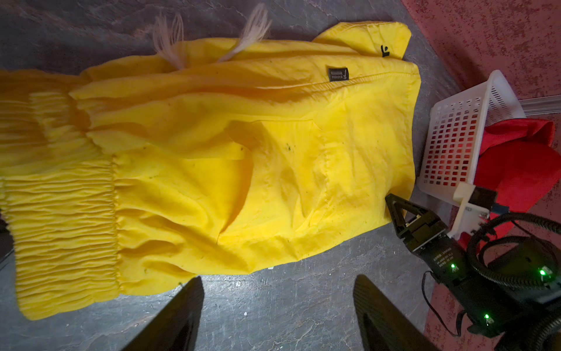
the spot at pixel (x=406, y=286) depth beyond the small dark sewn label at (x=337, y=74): 0.231 m
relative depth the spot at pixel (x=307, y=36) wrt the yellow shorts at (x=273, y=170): 0.060 m
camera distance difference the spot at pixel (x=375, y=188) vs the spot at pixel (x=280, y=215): 0.117 m
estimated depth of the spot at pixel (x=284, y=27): 0.248 m
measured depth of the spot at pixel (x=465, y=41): 0.432 m
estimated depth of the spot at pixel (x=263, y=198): 0.201 m
